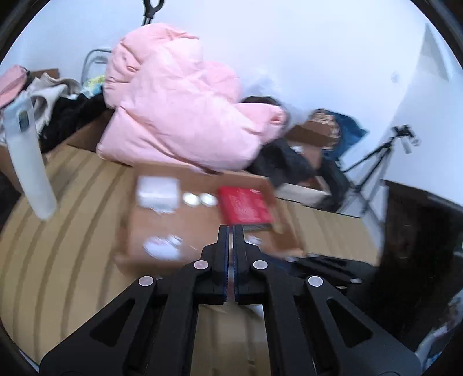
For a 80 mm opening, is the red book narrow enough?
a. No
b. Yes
a
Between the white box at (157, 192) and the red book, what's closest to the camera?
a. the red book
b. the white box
b
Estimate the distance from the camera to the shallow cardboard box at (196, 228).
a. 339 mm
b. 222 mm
a
